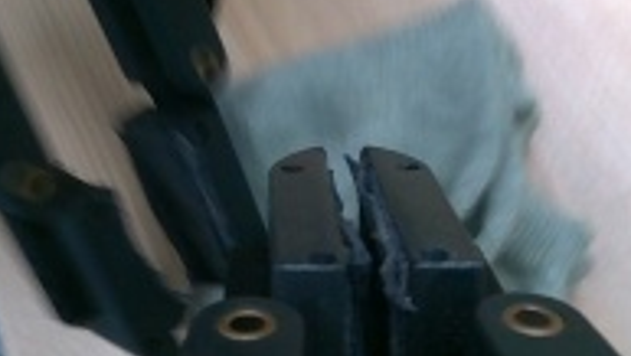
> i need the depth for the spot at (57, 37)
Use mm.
200 millimeters
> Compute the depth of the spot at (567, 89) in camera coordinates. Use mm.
171 millimeters
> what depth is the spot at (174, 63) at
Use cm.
12.8 centimeters
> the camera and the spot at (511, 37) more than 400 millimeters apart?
no
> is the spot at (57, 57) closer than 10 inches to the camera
yes
